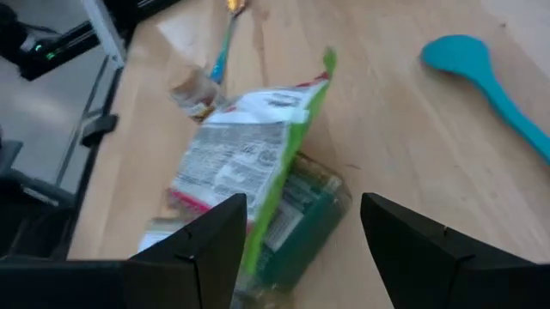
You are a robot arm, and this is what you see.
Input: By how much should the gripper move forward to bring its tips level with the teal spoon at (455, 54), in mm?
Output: 112 millimetres
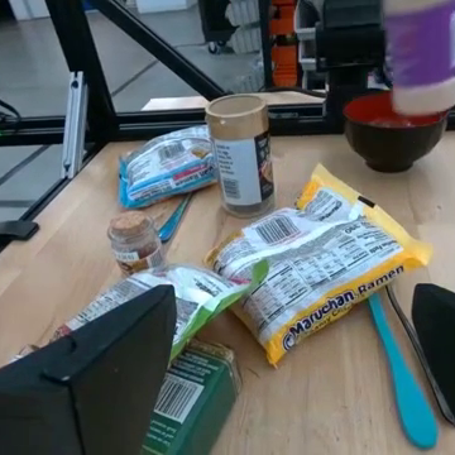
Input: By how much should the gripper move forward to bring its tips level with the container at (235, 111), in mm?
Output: 299 millimetres
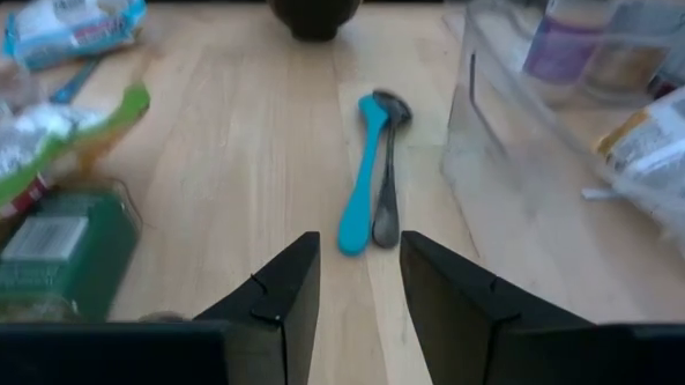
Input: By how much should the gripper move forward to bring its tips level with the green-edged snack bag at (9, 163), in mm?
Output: 63 millimetres
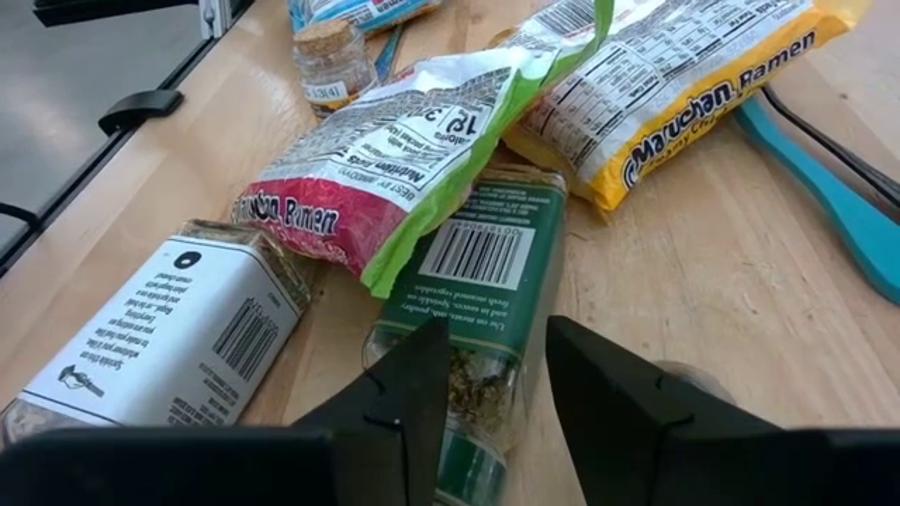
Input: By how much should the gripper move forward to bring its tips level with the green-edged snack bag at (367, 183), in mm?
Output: 21 millimetres
